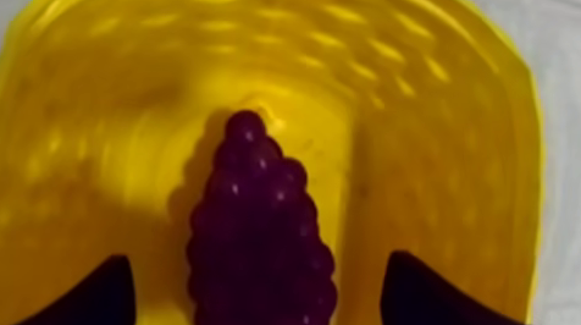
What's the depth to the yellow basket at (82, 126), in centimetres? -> 19.5 cm
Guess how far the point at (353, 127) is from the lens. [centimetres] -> 25.2 cm
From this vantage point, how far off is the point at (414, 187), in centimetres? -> 21.5 cm
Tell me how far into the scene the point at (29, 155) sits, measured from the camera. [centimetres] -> 15.7 cm
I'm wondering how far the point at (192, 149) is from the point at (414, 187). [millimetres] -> 113 mm
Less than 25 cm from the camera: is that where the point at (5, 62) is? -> yes
